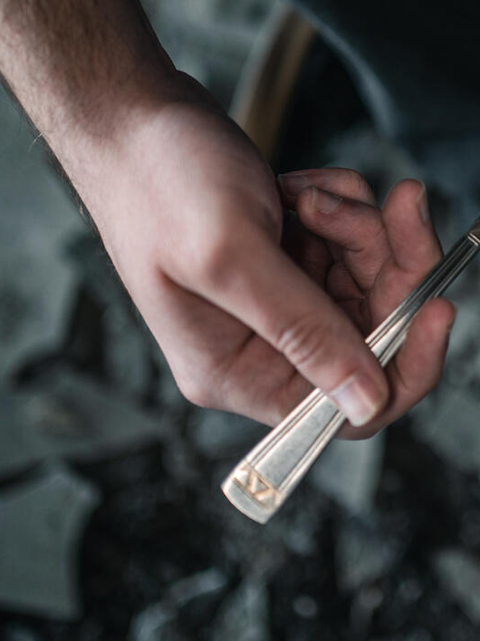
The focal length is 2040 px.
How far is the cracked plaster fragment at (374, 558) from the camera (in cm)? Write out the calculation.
Endpoints: (350, 516), (350, 592)
True span ≈ 2.7 cm
Apparent span = 592 − 516 = 76 px
Depth = focal length × true span ÷ apparent span = 2040 × 2.7 ÷ 76 = 72.5 cm
